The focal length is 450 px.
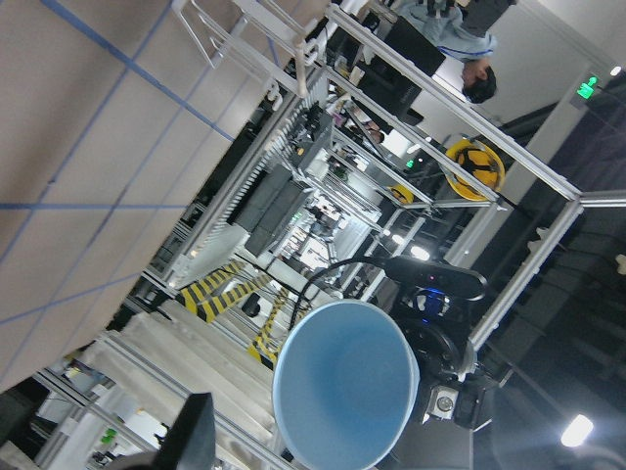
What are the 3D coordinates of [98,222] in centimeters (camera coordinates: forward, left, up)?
(73.6, 35.2, 2.3)

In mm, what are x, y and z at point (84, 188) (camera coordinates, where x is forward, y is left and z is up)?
(623, 317, 66)

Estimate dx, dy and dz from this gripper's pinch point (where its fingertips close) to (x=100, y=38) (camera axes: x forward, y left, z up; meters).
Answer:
(0.305, 0.234, 0.261)

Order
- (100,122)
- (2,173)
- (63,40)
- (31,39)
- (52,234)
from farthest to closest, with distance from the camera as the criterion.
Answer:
(52,234), (100,122), (2,173), (63,40), (31,39)

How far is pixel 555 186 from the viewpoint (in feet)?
4.20

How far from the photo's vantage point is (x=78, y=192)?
2.021 ft

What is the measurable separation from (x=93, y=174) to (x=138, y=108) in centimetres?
11.0

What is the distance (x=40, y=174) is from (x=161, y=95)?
0.650 feet

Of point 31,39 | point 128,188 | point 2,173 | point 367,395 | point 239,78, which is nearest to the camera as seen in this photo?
point 367,395

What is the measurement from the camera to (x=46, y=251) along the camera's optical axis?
65.1 cm

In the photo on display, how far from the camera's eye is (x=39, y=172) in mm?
517

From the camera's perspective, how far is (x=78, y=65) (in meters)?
0.46

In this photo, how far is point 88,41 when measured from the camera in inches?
17.88

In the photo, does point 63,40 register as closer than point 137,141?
Yes

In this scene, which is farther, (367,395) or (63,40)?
(63,40)

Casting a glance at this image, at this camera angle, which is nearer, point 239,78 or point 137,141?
point 137,141

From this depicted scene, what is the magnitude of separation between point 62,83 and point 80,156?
0.12 meters

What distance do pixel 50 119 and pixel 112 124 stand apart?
0.350 feet

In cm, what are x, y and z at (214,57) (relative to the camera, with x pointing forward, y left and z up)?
(70.0, 15.6, 27.7)

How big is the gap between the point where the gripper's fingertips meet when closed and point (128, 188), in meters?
0.68

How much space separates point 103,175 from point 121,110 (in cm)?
11.3

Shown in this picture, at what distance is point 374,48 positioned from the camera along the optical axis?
1107 mm

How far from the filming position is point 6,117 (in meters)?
0.42

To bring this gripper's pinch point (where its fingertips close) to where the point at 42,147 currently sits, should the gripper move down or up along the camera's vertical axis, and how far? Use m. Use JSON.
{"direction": "up", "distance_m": 0.155}

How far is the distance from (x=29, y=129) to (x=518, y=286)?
126.6 centimetres

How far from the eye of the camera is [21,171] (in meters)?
0.49
